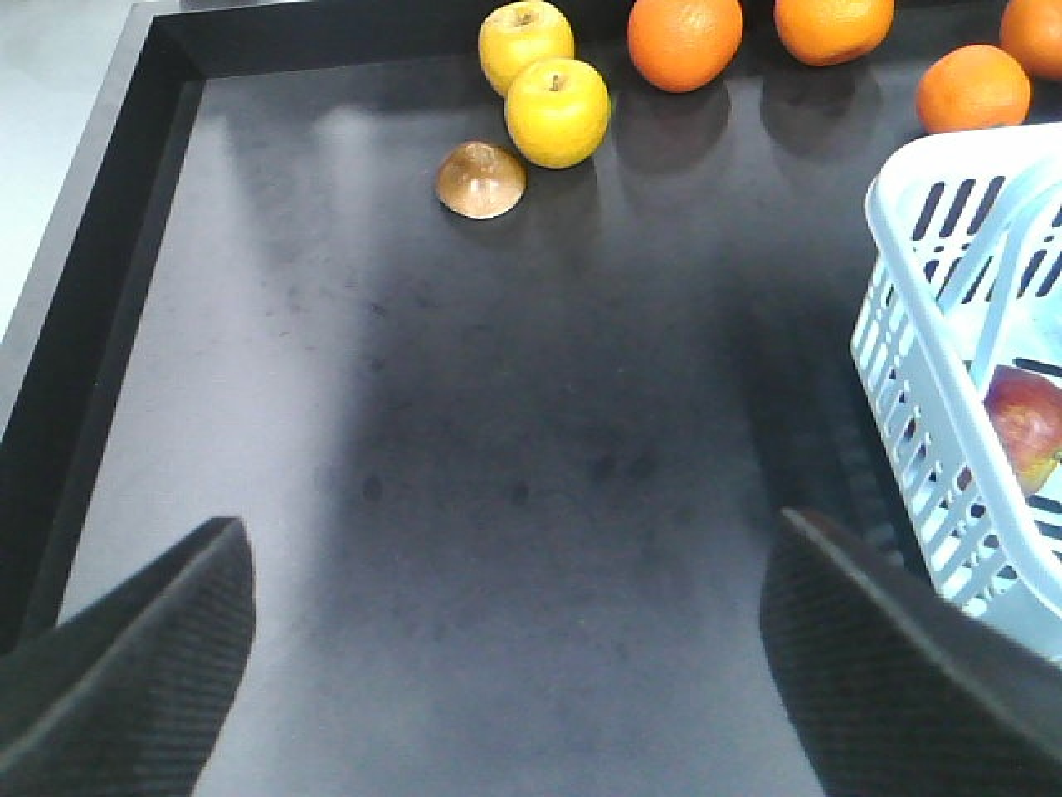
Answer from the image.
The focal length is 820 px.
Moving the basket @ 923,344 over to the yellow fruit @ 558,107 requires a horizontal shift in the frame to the left.
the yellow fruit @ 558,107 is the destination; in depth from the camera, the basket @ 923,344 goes farther
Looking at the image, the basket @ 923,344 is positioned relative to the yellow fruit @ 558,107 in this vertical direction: down.
